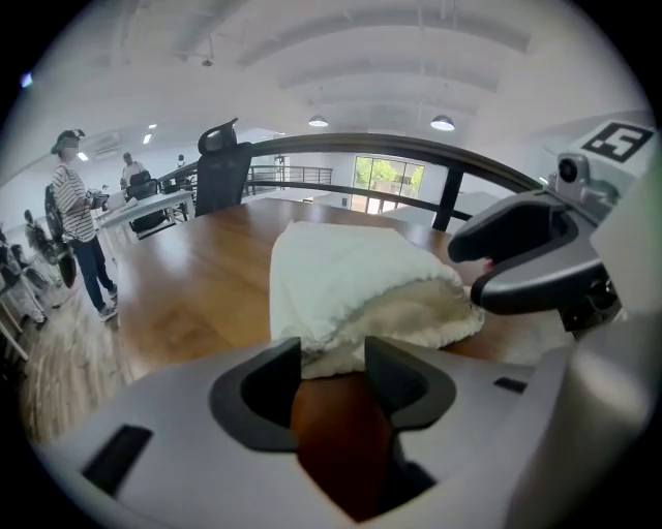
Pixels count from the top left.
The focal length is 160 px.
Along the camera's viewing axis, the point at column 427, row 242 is 353 mm out.
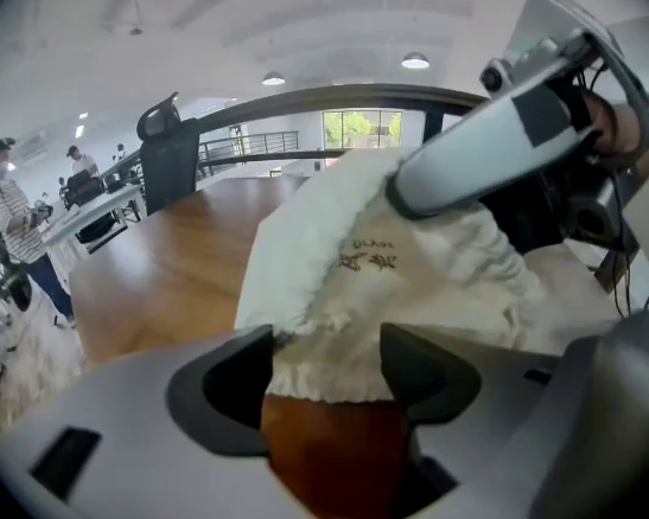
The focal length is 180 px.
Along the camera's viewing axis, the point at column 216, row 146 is 3922 mm out.
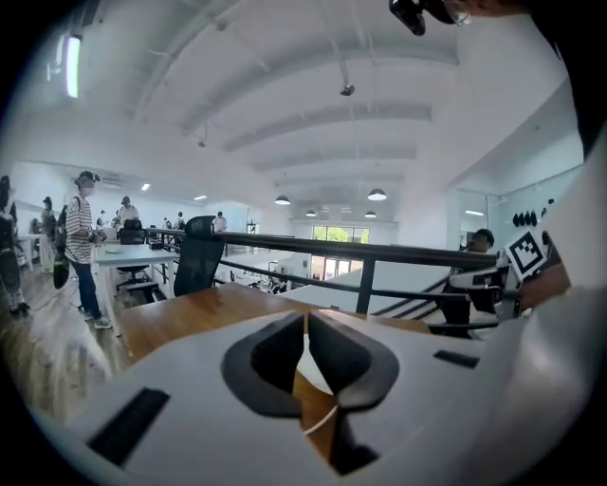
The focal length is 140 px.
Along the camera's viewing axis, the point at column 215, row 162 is 3595 mm out.
